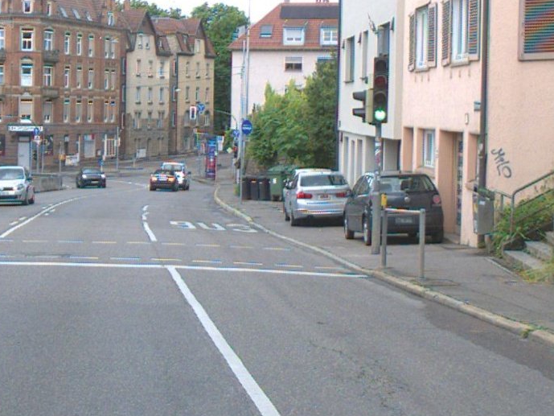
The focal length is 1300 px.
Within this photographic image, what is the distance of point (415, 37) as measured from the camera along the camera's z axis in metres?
31.8

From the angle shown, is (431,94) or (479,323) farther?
(431,94)

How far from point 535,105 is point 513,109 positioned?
395 millimetres

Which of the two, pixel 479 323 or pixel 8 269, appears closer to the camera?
pixel 479 323

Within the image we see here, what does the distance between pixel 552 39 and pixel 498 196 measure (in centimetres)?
288

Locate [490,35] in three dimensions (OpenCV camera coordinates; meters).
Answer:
(3.90, -3.01, 24.28)

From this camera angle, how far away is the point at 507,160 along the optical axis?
79.7 feet

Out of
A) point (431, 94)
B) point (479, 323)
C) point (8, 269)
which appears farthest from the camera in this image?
point (431, 94)

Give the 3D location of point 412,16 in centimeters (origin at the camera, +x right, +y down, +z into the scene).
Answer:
(337, -460, 3306)

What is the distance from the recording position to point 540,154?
79.9 feet

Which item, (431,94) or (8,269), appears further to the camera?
(431,94)

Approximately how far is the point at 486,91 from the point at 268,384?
51.6 ft

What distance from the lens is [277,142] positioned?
4877cm

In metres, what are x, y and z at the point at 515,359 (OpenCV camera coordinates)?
(2.11, 1.28, 11.90)

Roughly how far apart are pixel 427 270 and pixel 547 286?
1.78 m

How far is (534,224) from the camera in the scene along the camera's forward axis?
23.1m

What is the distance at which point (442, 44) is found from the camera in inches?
1141

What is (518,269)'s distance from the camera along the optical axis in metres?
21.9

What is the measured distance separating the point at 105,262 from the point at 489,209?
689 cm

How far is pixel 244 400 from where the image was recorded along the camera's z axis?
8921 millimetres

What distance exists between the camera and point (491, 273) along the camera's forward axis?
2138 cm

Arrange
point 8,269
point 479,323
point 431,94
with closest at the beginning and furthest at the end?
point 479,323 → point 8,269 → point 431,94

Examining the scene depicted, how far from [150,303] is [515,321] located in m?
4.10
